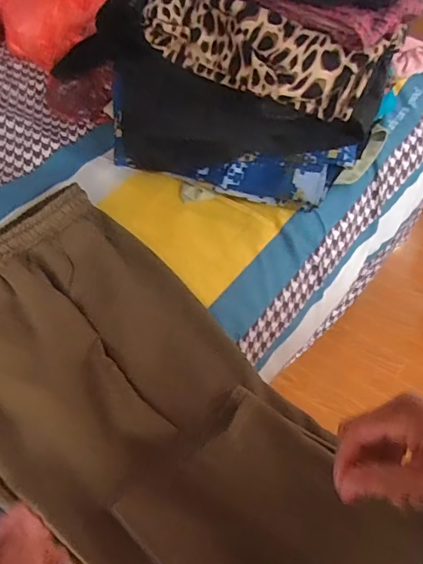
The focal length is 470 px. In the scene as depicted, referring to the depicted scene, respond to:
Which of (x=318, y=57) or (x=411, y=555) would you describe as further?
(x=318, y=57)

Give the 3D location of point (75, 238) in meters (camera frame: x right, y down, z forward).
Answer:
(-0.184, -0.058, 0.633)

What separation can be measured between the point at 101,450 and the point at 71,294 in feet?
0.666

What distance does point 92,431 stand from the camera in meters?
0.486

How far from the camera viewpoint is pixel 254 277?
2.168 feet

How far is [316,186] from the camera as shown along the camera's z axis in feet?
2.186

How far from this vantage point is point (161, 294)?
0.615 metres

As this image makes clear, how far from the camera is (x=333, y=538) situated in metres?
0.425

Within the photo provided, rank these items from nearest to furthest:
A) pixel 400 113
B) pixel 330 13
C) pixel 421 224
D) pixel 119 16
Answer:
pixel 330 13
pixel 119 16
pixel 400 113
pixel 421 224

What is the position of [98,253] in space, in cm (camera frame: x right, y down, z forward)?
(-15.3, -3.7, 62.9)

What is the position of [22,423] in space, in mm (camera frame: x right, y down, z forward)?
(-202, 151, 486)

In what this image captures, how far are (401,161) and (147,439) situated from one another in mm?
630

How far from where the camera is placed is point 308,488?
44.6cm

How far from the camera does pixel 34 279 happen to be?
1.949ft

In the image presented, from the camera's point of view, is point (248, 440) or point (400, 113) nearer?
point (248, 440)

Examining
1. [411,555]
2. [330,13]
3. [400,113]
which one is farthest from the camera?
[400,113]

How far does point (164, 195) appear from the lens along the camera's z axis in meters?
0.718

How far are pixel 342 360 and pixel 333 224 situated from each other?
0.493m

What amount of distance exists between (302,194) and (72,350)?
373 mm

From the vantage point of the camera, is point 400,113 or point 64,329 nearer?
point 64,329

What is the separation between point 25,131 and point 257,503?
686mm

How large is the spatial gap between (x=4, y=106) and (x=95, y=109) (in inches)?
6.38

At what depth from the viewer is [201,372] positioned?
54.5 cm
